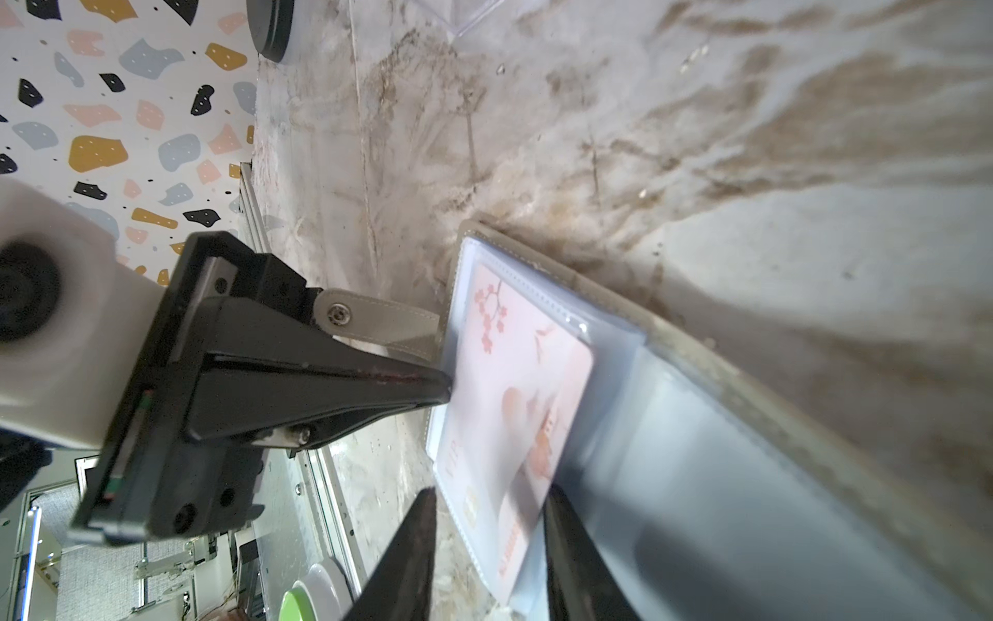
Q: What is the separation between the fingertips and the pink card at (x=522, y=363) in cm?
A: 3.7
